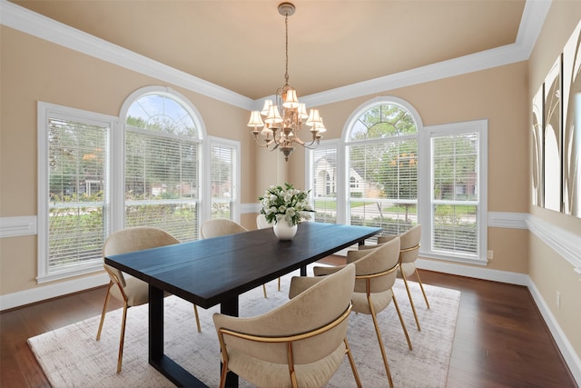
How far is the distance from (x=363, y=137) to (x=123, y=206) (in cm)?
376

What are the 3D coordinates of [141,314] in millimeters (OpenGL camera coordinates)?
(-1422, -1150, -2611)

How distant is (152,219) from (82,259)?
940 mm

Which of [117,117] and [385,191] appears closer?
[117,117]

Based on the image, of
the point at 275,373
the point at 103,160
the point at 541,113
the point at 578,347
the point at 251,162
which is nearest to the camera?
the point at 275,373

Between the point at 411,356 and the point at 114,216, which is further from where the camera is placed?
the point at 114,216

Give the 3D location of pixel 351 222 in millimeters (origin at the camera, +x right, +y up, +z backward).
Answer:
(1075, -494, -4812)

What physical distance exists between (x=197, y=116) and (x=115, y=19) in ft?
5.77

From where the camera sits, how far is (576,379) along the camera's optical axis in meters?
1.72

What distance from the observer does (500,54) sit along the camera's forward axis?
137 inches

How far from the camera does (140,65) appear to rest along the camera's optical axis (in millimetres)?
3725

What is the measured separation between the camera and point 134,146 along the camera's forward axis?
147 inches

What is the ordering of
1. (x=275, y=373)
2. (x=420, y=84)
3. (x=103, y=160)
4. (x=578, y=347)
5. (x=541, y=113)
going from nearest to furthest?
(x=275, y=373) < (x=578, y=347) < (x=541, y=113) < (x=103, y=160) < (x=420, y=84)

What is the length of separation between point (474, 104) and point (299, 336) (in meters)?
3.99

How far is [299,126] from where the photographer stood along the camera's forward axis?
2848 millimetres

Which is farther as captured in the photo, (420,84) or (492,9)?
(420,84)

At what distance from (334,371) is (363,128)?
4.09 m

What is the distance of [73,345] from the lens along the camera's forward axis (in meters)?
2.08

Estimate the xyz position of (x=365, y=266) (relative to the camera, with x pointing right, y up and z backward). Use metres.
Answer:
(0.46, -0.45, -1.70)

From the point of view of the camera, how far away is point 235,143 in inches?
204

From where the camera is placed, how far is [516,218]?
344cm

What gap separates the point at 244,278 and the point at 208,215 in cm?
338

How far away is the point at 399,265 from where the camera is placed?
90.4 inches
